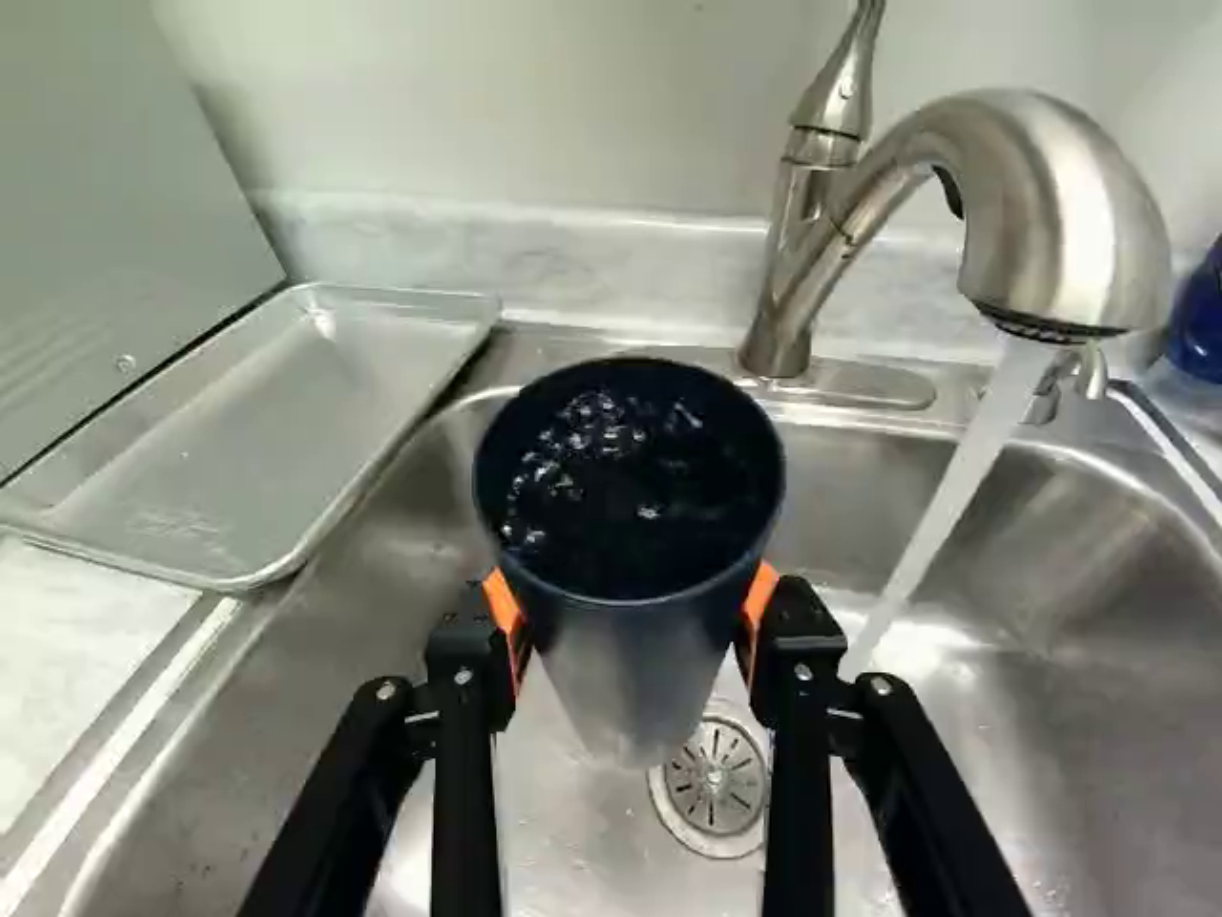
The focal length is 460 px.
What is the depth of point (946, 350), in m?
0.416
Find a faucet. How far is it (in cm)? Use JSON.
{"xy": [1066, 249], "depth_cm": 11.8}
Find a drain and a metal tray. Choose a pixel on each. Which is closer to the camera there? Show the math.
Drain: at (711, 791), depth ≈ 37.5 cm
Metal tray: at (205, 482), depth ≈ 31.1 cm
Compare the depths: 31.1 < 37.5
Closer: metal tray
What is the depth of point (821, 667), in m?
0.123
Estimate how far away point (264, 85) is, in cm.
39.3
